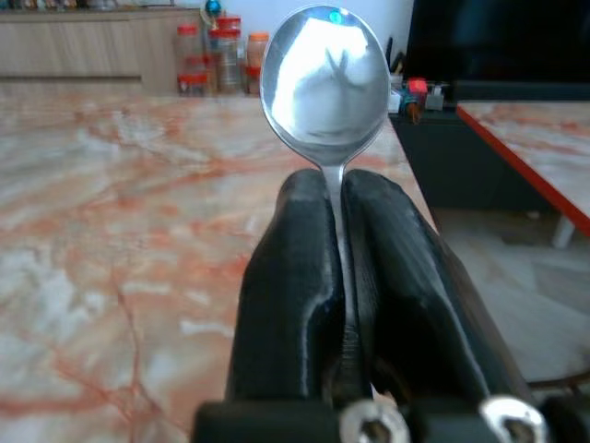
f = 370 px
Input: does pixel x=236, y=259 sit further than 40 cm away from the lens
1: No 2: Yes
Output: 1
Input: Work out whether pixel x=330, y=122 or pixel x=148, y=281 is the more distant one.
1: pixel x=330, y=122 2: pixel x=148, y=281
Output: 2
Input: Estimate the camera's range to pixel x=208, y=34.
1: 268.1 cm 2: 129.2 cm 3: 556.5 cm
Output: 2
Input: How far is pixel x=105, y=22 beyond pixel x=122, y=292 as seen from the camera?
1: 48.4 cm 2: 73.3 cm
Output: 2
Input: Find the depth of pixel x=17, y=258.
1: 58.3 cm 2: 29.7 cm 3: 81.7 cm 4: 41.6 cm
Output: 2
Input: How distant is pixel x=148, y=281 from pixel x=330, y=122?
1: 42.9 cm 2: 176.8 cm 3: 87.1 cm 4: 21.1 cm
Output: 4
